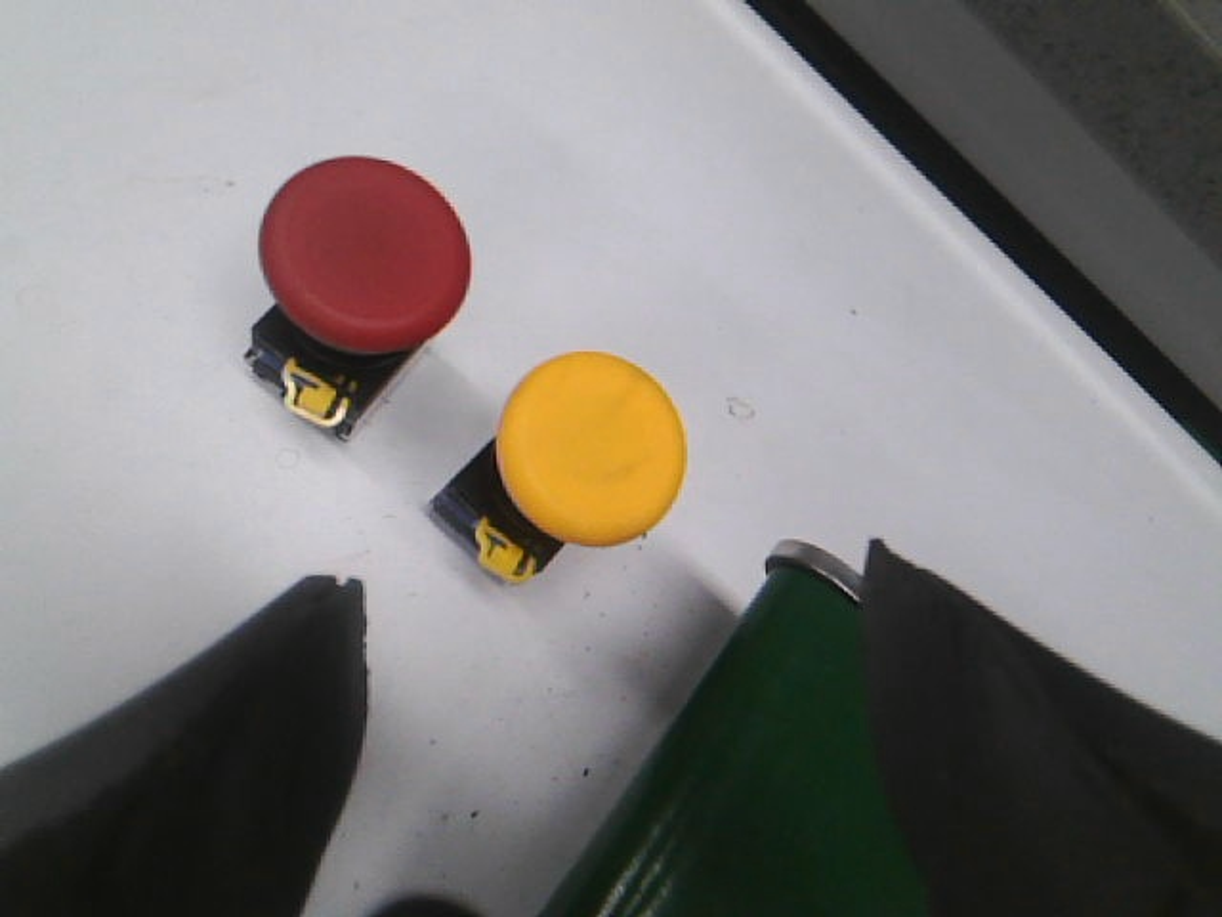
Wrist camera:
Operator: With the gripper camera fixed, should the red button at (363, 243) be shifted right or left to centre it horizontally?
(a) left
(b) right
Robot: b
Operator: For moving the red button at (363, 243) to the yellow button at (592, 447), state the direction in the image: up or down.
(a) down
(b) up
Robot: a
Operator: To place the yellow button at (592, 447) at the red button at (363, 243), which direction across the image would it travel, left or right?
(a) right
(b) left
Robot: b
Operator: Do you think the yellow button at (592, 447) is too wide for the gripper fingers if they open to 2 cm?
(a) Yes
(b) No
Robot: a
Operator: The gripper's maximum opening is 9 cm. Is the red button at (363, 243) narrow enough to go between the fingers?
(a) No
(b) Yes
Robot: b
